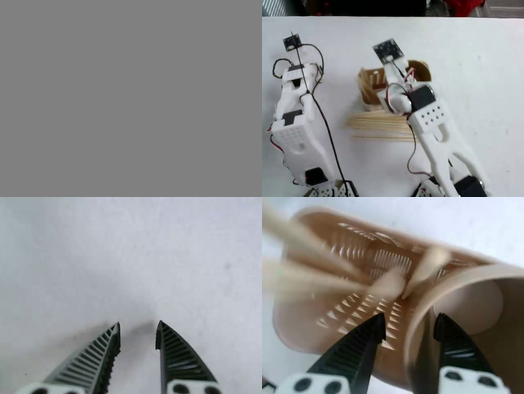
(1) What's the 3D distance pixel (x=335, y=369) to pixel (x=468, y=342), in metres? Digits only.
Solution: 0.069
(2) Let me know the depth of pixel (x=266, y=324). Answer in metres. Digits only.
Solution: 0.246
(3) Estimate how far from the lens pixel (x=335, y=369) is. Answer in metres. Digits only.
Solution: 0.086
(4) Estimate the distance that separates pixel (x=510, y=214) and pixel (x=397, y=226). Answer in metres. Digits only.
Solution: 0.154
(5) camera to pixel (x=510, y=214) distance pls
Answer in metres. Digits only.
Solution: 0.250
